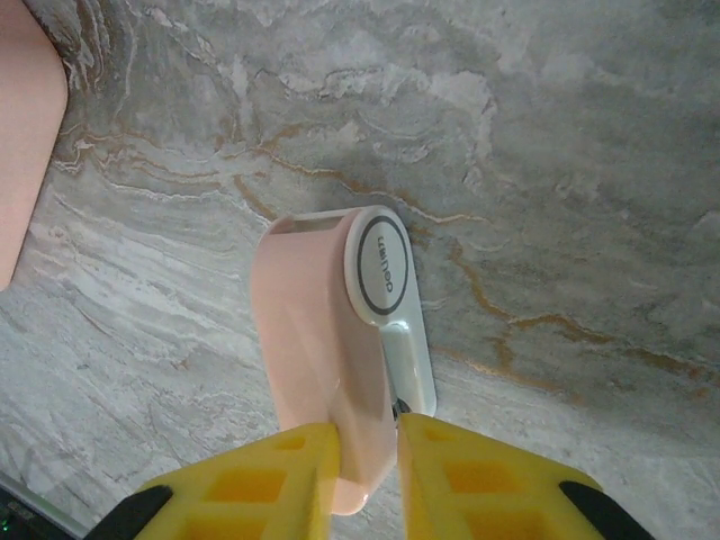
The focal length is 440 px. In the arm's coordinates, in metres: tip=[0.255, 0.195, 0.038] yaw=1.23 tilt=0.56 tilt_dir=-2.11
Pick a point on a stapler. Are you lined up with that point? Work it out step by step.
Stapler: pixel (306, 338)
Where the gripper would land: (366, 436)
Offset right in the image ≈ -0.010 m
Offset up in the image ≈ 0.023 m
Image right, in the arm's axes = (cos(yaw), sin(yaw)) = (cos(1.23), sin(1.23)) = (0.334, 0.942)
Image up, in the arm's axes = (-sin(yaw), cos(yaw)) = (-0.942, 0.334)
Move = offset right × image right + offset up × image up = -0.010 × (0.334, 0.942) + 0.023 × (-0.942, 0.334) = (-0.025, -0.002) m
Goal = tip + move = (0.255, 0.195) + (-0.025, -0.002) = (0.230, 0.193) m
Length of the move = √((-0.025)² + (-0.002)²) = 0.025 m
Lined up (within 0.02 m)? 0.025 ≥ 0.02, so no
